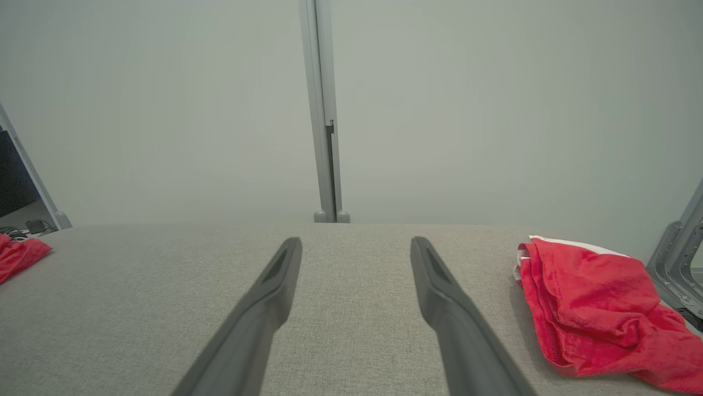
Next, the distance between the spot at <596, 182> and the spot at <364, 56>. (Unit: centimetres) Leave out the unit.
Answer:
68.0
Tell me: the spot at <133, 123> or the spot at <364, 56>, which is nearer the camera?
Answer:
spot at <364, 56>
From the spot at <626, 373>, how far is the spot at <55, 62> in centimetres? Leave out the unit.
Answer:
127.7
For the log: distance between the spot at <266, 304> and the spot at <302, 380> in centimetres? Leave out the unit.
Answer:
19.2
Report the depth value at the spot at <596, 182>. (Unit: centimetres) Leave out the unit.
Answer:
69.3
